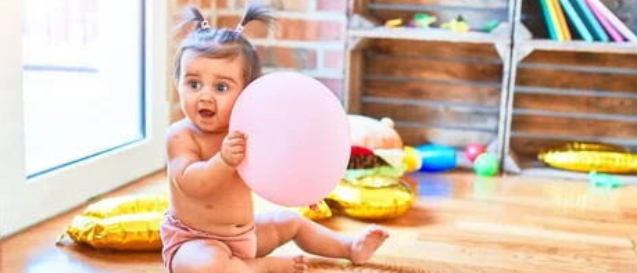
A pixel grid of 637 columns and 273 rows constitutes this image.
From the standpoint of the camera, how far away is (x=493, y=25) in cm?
251

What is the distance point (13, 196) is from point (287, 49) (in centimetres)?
126

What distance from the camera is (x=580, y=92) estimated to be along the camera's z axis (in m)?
2.65

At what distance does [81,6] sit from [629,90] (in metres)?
1.91

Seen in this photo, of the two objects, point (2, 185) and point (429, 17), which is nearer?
point (2, 185)

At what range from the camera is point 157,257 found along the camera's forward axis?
61.4 inches

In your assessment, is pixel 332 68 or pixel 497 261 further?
pixel 332 68

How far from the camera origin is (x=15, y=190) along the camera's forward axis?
1676mm

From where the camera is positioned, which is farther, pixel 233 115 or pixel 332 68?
pixel 332 68

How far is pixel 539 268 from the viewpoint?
61.6 inches

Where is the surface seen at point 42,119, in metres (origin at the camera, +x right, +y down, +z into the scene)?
(-0.95, -0.06, 2.68)

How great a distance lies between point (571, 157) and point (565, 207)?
1.45 ft

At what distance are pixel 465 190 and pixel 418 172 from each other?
0.28 meters

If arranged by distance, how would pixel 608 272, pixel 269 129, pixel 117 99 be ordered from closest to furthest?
pixel 269 129, pixel 608 272, pixel 117 99

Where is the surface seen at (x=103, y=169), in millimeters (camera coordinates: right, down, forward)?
(-562, 87, 2038)

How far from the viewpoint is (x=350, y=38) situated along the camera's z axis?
249 cm

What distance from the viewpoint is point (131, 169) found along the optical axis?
2190 mm

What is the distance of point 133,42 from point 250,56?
3.30ft

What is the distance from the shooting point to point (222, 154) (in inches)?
49.5

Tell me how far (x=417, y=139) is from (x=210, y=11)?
2.80 ft

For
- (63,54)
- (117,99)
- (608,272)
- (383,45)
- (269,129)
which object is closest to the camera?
(269,129)

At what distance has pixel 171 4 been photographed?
2344 mm

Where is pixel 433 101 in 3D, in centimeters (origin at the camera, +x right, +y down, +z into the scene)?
(41, -12, 277)
